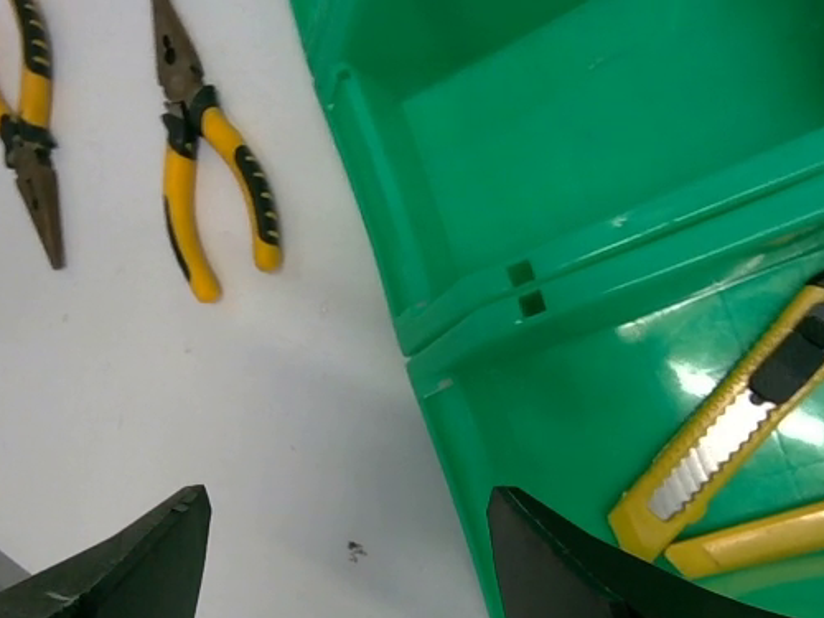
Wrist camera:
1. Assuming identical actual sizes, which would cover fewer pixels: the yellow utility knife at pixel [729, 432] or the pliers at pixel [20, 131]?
the pliers
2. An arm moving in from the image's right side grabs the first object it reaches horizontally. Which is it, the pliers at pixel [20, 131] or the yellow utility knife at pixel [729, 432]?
the yellow utility knife
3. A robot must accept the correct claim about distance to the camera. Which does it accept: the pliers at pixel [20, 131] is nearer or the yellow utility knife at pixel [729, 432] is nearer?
the yellow utility knife is nearer
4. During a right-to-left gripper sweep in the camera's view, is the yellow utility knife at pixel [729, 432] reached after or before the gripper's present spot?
before
